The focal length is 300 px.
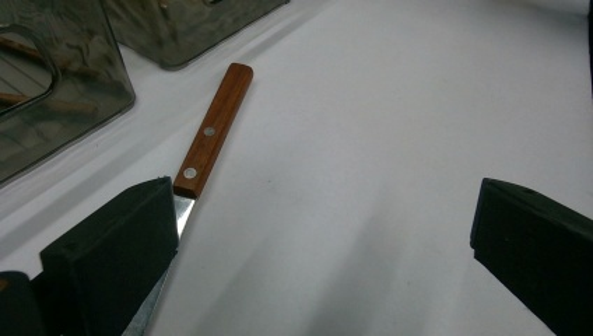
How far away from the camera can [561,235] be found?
0.200 feet

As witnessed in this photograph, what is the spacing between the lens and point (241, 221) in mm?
141

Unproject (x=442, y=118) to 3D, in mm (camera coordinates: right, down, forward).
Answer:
(99, -34, 204)

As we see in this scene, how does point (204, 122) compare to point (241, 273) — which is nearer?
point (241, 273)

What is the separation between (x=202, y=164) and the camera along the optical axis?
147 millimetres

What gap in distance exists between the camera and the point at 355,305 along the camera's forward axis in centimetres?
12.5

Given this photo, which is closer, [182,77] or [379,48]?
[182,77]

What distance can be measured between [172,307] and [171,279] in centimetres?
1.1

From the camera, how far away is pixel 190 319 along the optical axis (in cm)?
11.4

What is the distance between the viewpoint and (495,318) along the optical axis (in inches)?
5.06

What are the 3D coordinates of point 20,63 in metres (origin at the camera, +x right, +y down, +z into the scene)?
(-0.166, -0.063, 0.182)

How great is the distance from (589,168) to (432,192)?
0.12 metres

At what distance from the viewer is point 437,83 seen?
0.23 metres

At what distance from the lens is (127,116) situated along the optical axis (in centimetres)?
17.1

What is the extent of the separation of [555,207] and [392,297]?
3.08 inches

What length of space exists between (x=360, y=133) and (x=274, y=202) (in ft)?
0.23

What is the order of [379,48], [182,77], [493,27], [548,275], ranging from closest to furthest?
[548,275] → [182,77] → [379,48] → [493,27]

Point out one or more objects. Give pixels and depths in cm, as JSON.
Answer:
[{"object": "brown wooden handle", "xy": [213, 132], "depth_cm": 15.9}]
